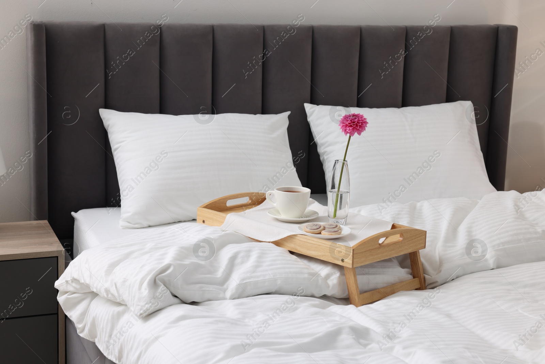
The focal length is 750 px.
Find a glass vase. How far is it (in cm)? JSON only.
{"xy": [339, 192], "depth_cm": 177.7}
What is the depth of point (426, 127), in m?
2.418
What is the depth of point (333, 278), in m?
1.633
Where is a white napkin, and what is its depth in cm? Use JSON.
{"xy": [280, 230], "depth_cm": 172.7}
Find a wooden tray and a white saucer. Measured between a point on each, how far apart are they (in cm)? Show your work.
Wooden tray: pixel (337, 251), depth: about 162.7 cm
White saucer: pixel (320, 236), depth: about 167.6 cm
Difference in the image plane: about 4.4 cm
Depth difference = 167.6 - 162.7 = 4.9 cm
Total distance = sqrt(difference in the image plane^2 + depth difference^2) = sqrt(4.4^2 + 4.9^2) = 6.6 cm
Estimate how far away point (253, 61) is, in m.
2.426
